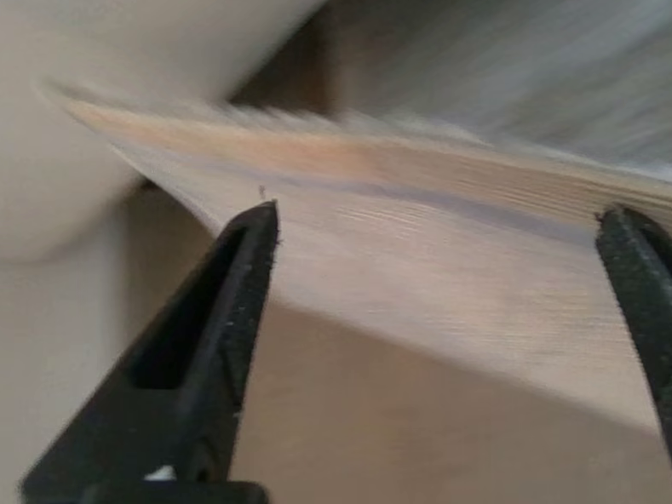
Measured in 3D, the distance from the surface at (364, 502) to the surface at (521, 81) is 33.4 cm.
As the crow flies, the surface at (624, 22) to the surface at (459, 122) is 12.2 cm.
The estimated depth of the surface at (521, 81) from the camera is 33.0 cm.
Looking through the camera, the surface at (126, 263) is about 75.6 cm away.
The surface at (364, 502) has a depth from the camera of 43.3 cm.
